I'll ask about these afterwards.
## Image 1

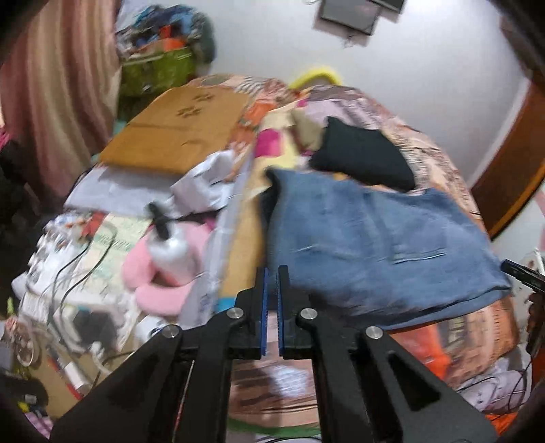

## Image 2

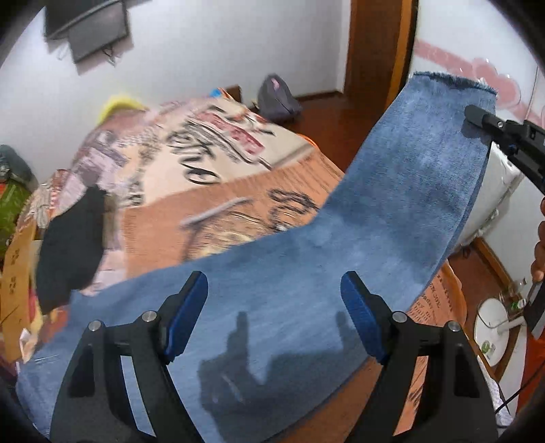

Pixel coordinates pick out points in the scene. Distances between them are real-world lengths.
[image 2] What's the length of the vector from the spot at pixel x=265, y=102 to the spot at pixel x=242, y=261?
61.3 inches
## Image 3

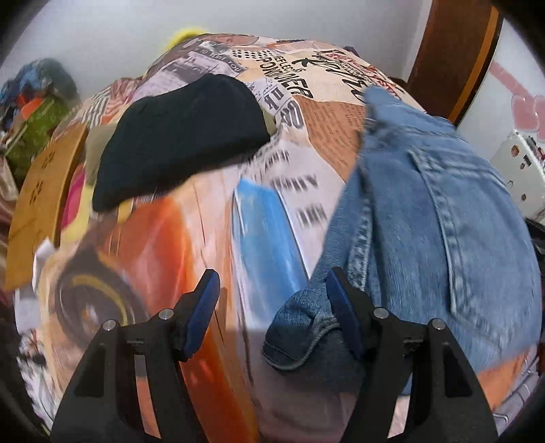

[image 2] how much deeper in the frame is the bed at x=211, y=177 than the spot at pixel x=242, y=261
5.7 inches
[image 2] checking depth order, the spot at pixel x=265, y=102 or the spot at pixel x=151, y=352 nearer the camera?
The spot at pixel x=151, y=352
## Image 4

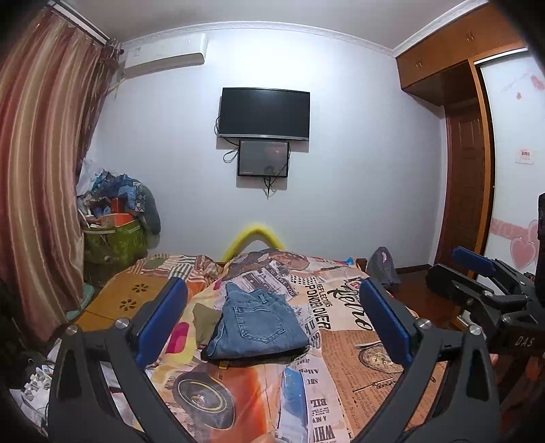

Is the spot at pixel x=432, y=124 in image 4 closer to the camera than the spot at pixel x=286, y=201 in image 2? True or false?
False
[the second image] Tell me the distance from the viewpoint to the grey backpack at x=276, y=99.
55.0 inches
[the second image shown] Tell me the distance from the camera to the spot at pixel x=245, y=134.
16.7 inches
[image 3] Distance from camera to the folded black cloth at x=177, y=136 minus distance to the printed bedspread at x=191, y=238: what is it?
1.7 inches
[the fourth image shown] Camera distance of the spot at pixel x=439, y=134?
68.7 inches
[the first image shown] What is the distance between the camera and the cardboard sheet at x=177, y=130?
18.8 inches
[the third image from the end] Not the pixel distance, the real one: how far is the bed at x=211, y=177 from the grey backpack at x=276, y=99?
52.9 inches
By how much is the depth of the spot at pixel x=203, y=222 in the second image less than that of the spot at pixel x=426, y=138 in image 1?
15.3 inches
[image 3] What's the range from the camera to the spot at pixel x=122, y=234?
7.0 inches
